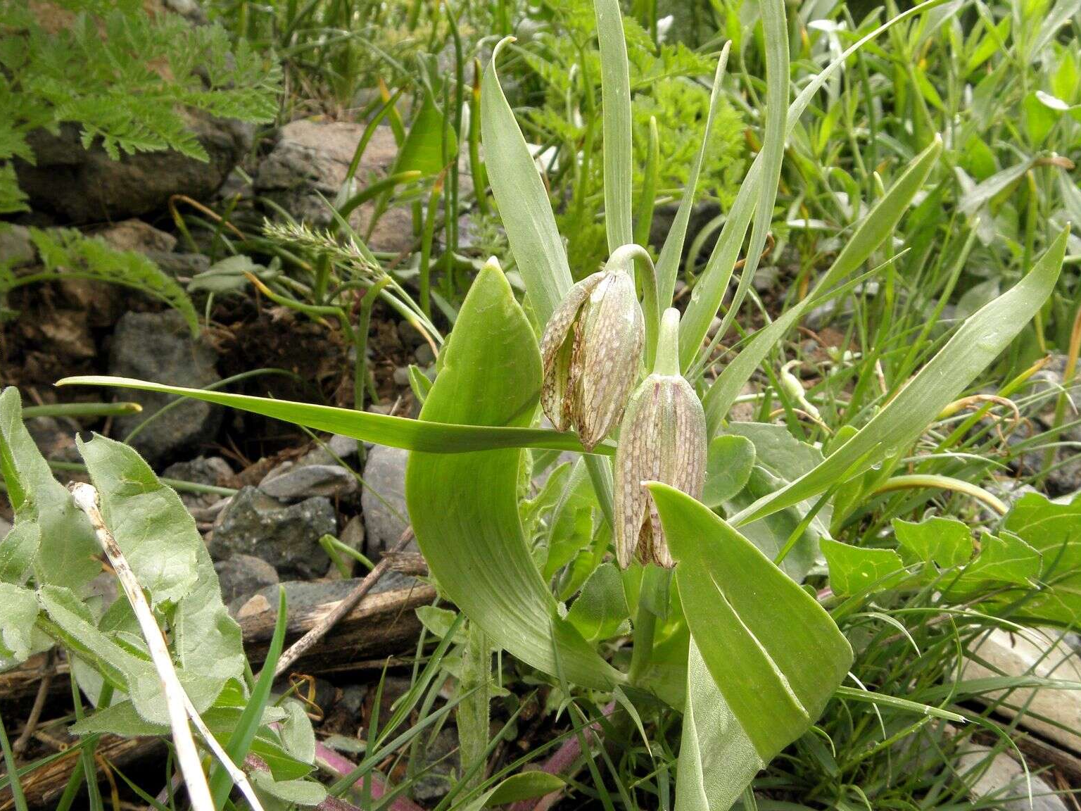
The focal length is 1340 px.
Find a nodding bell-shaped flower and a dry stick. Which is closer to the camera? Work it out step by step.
Nodding bell-shaped flower: pixel (656, 450), depth ≈ 24.5 cm
Dry stick: pixel (330, 619), depth ≈ 33.3 cm
Depths: 24.5 < 33.3
Answer: nodding bell-shaped flower
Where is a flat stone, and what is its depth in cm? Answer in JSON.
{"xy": [1065, 700], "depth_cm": 35.8}
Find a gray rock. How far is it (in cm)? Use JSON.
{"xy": [129, 175], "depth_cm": 54.7}
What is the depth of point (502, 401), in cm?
25.1
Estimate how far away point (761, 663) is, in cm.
23.0
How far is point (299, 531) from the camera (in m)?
0.407
